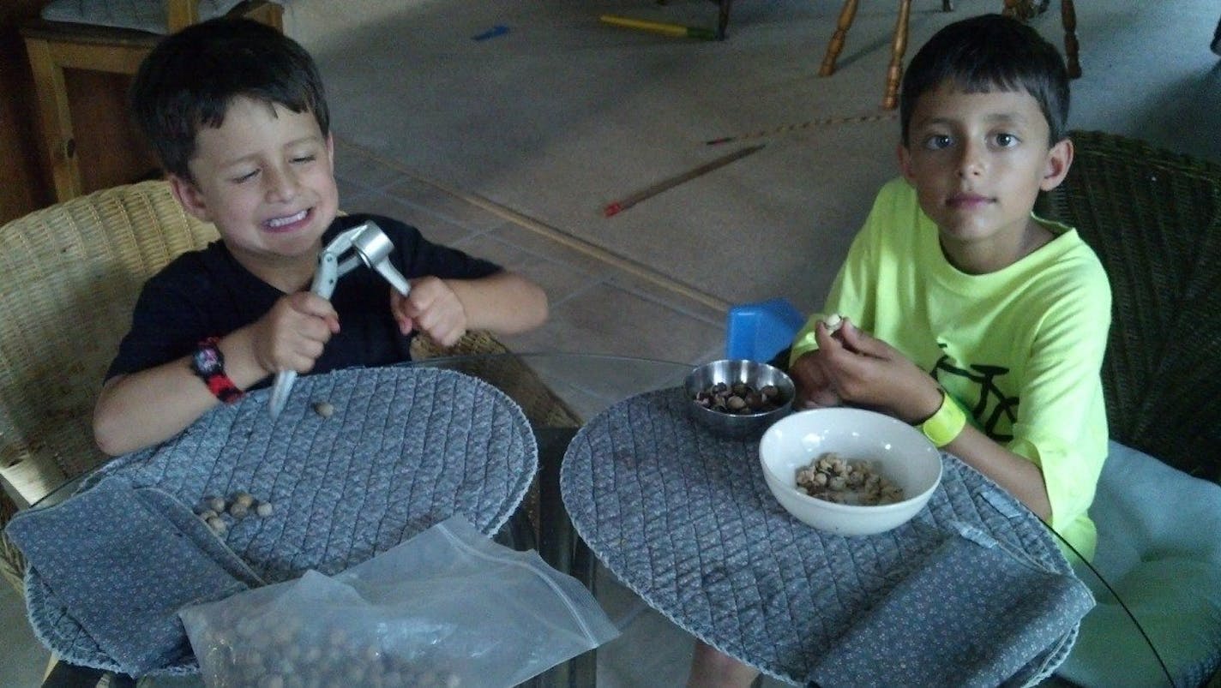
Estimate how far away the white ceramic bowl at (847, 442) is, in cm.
101.1
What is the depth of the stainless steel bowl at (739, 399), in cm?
110.4
